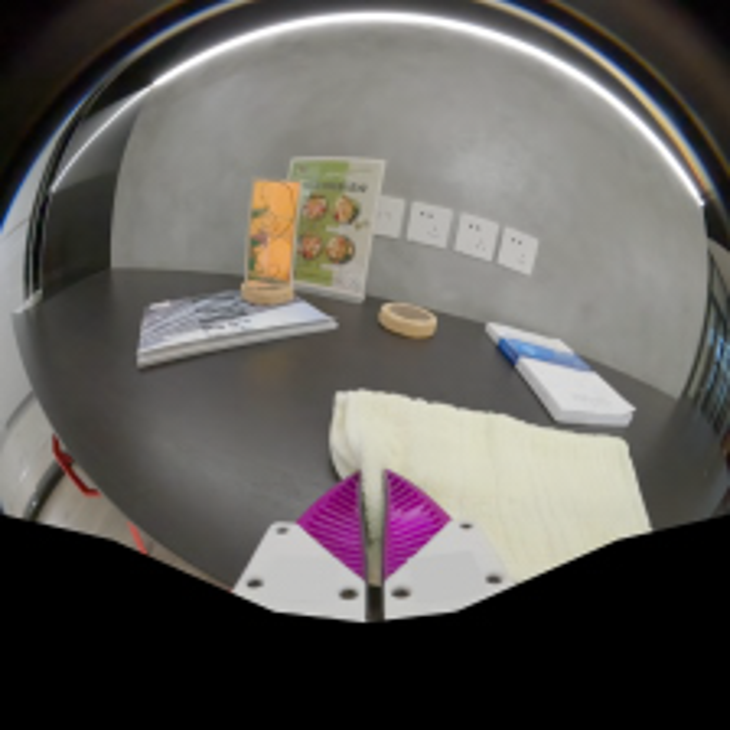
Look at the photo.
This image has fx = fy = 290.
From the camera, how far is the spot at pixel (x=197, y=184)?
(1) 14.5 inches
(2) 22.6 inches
2
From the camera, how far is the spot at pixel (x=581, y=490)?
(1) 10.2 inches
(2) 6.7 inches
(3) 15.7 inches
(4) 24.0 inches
2
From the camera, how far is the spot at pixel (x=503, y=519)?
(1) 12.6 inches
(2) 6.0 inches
2
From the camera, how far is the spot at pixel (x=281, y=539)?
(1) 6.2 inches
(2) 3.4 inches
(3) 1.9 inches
2
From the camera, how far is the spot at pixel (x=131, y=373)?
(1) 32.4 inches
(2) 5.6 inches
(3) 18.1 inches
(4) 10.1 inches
4
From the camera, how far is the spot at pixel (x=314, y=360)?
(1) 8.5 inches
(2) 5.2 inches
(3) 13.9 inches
3
